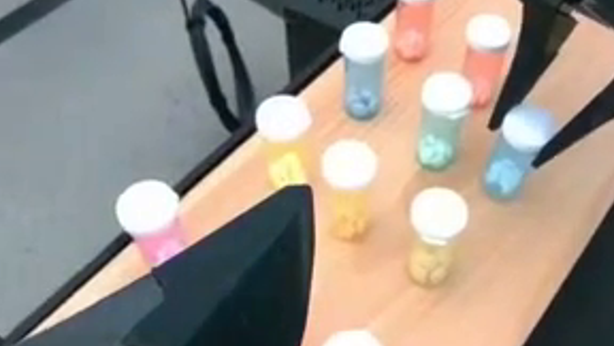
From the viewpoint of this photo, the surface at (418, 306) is 0.364 meters away.
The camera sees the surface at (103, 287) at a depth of 0.378 meters.
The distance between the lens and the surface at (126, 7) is 1.781 meters.
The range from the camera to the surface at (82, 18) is 1.766 meters.
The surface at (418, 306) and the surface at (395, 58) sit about 0.173 meters from each other.
